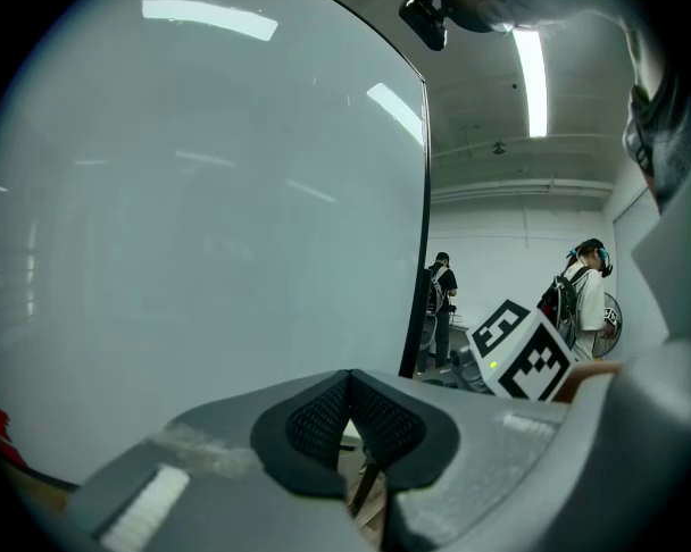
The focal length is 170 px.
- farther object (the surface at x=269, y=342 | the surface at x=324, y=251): The surface at x=324, y=251.
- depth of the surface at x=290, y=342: 16.2 cm.
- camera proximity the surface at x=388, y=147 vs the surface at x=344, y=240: The surface at x=344, y=240.
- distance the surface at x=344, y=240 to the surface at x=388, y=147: 19.1 cm.
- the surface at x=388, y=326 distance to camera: 26.7 cm.
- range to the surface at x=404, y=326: 29.8 cm.
